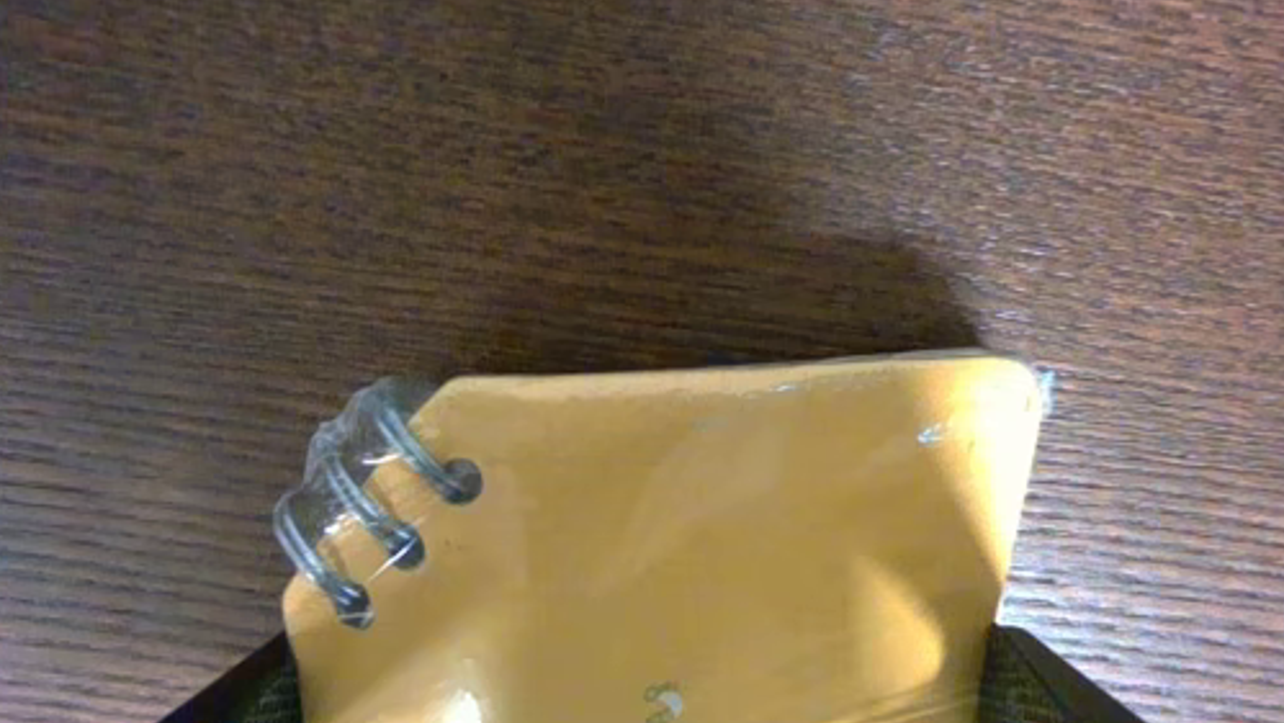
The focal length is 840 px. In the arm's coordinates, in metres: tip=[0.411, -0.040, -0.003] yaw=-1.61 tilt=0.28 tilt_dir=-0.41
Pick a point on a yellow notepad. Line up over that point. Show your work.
Yellow notepad: pixel (675, 644)
Going straight down, the gripper lands at: (657, 663)
Gap right in the image ≈ 0.001 m
Gap up in the image ≈ 0.006 m
Image right, in the arm's axes = (cos(yaw), sin(yaw)) = (cos(-1.61), sin(-1.61)) = (-0.039, -0.999)
Image up, in the arm's axes = (-sin(yaw), cos(yaw)) = (0.999, -0.039)
Move = gap right · image right + gap up · image up = 0.001 · (-0.039, -0.999) + 0.006 · (0.999, -0.039) = (0.006, -0.001) m
New position = tip + move = (0.411, -0.040) + (0.006, -0.001) = (0.417, -0.041) m
Length of the move = √(0.006² + (-0.001)²) = 0.006 m
Lined up before the move (within 0.02 m)? 0.006 < 0.02, so yes
